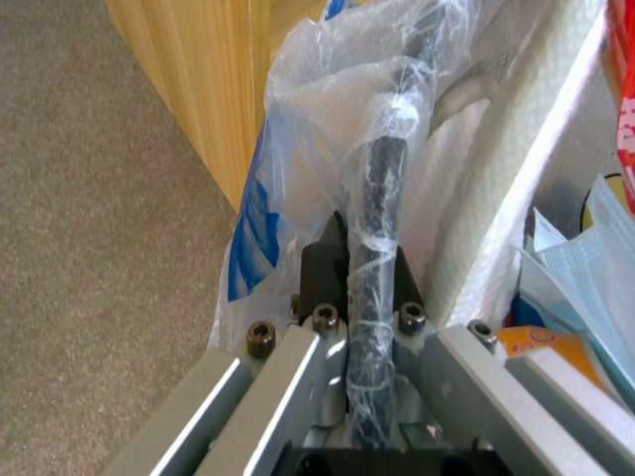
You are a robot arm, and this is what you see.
Is the distance from the camera to the point at column 217, row 226 smaller than the distance from the camera to the point at column 329, row 153?
(a) No
(b) Yes
Answer: (a) No
Which is the more distant of the point at column 306, row 86 and the point at column 140, row 118?
(a) the point at column 140, row 118
(b) the point at column 306, row 86
Answer: (a) the point at column 140, row 118
Say how far the point at column 306, row 86 is from the point at column 217, row 226.
(a) 321 millimetres
(b) 152 millimetres
Answer: (a) 321 millimetres
The point at column 192, row 434 is how far from the camera?
(a) 43 millimetres
(b) 26 millimetres
(c) 16 millimetres
(d) 69 millimetres
Answer: (d) 69 millimetres
How far off is the point at column 269, row 396 from whoever took this picture?
(a) 75 millimetres
(b) 42 millimetres
Answer: (a) 75 millimetres
Please estimate how far the point at column 221, row 59 lies from the point at column 192, row 434.
(a) 57 millimetres
(b) 243 millimetres
(c) 118 millimetres
Answer: (b) 243 millimetres
distance the point at column 329, row 153 and the point at column 140, row 118
(a) 878 millimetres
(b) 436 millimetres
Answer: (b) 436 millimetres
140 millimetres: is the point at column 221, row 59 farther than that from the camera?
(a) Yes
(b) No
Answer: (a) Yes
